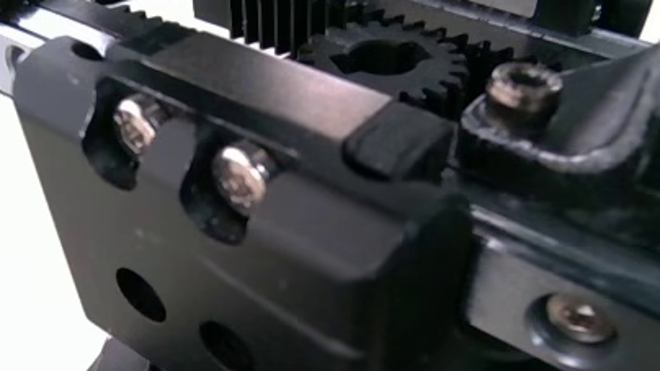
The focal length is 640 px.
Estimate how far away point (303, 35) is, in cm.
7.5
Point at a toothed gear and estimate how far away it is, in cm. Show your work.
Location: (407, 61)
Edges: (327, 30), (468, 83)
Apparent size = sqrt((468 - 327)^2 + (83 - 30)^2) = 151 px
Real size ≈ 1.5 cm
Depth = focal length * real size / apparent size = 640 * 1.5 / 151 = 6.4 cm
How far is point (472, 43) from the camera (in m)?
0.063
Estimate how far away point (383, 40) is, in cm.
6.2
